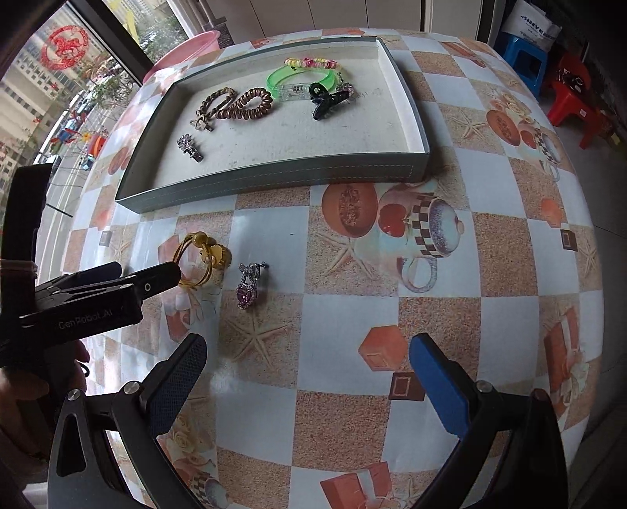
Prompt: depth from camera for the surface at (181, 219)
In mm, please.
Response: About 202 mm

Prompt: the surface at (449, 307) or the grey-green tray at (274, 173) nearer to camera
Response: The surface at (449, 307)

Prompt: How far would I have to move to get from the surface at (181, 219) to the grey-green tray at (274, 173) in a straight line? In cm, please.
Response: About 10.5 cm

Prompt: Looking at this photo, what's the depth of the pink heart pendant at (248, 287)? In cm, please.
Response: About 16.4 cm

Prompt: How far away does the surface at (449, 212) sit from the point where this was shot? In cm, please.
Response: About 15.5 cm

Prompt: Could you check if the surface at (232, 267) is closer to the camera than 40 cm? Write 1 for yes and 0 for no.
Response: 1

